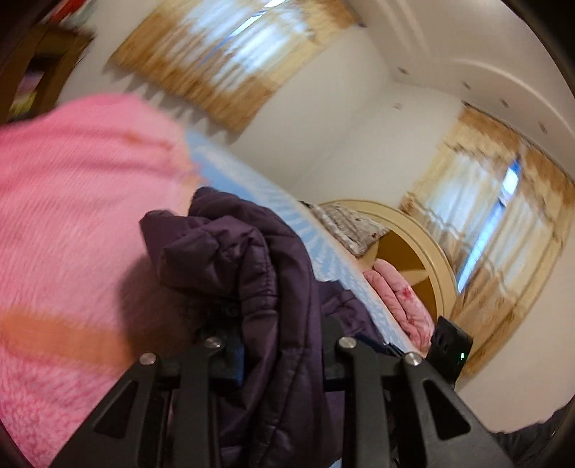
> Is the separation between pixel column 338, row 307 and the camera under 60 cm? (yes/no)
yes
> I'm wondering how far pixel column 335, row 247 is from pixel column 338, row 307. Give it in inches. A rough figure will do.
I'd say 34 in.
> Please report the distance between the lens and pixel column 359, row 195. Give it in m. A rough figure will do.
Roughly 1.86 m from the viewpoint.
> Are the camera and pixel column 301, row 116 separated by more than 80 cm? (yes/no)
yes
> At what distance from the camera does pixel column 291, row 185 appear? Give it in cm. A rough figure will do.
Roughly 251 cm.
